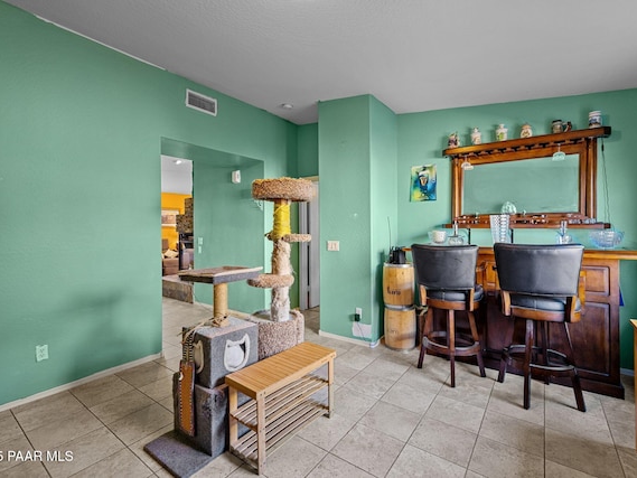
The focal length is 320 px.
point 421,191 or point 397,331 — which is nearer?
point 397,331

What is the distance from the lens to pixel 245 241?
174 inches

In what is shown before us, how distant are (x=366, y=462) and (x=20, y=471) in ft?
5.91

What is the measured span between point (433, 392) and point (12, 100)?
3.69 metres

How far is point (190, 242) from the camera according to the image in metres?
7.18

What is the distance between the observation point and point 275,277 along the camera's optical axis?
7.61 ft

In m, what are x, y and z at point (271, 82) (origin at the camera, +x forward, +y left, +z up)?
(3.22, 0.47, 1.58)

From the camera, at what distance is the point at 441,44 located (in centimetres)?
247

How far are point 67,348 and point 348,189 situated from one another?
9.42 ft

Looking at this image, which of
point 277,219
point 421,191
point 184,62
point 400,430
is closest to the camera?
point 400,430

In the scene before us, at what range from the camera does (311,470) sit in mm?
1664

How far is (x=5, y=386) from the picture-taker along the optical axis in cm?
219

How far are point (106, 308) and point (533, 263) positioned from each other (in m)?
3.32

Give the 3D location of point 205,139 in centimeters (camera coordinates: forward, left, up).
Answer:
(344, 122, 107)

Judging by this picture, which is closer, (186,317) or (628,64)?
(628,64)

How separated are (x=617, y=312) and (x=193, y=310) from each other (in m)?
4.84

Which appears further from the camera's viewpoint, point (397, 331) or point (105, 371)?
point (397, 331)

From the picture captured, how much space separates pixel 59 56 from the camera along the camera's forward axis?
7.93 ft

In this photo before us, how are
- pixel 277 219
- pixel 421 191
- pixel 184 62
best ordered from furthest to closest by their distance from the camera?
1. pixel 421 191
2. pixel 184 62
3. pixel 277 219

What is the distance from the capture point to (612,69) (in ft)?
8.91

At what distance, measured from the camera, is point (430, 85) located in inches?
125

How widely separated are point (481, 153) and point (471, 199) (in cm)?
52

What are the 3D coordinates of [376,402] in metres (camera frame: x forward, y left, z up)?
(2.32, -0.43, -1.19)
